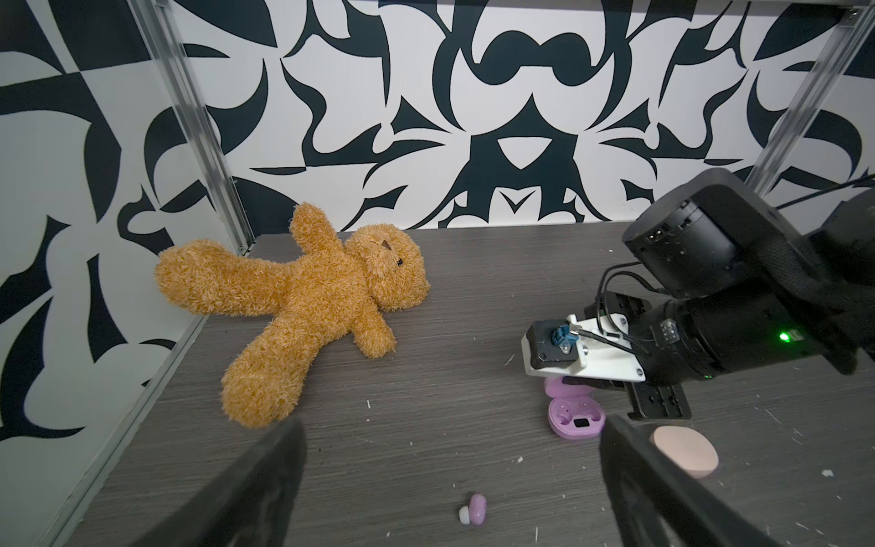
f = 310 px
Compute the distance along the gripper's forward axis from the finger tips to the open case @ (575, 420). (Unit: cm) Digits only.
15.8
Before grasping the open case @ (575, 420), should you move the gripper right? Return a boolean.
true
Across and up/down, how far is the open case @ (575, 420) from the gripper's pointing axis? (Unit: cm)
right by 13.8, down by 20.0
